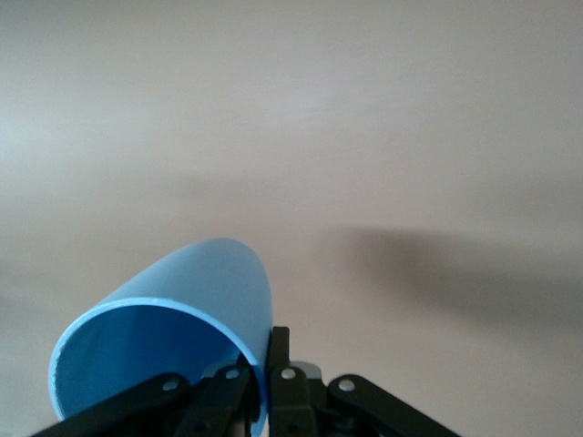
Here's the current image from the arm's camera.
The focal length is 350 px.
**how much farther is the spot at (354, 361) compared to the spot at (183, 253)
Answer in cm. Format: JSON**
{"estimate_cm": 21.1}

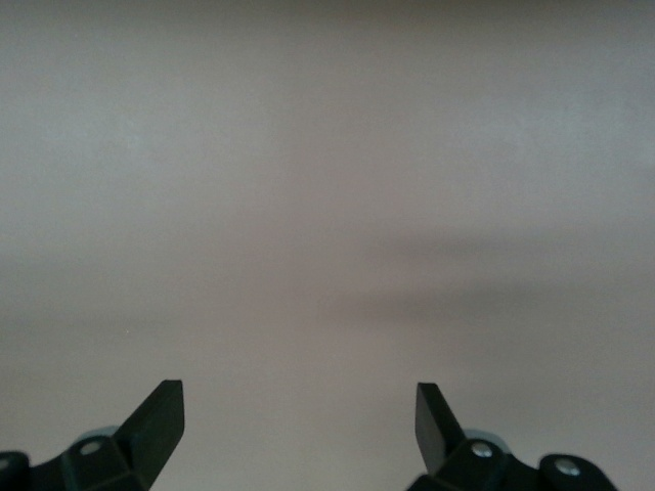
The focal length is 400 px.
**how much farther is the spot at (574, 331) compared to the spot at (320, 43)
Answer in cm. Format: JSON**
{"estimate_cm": 8.0}

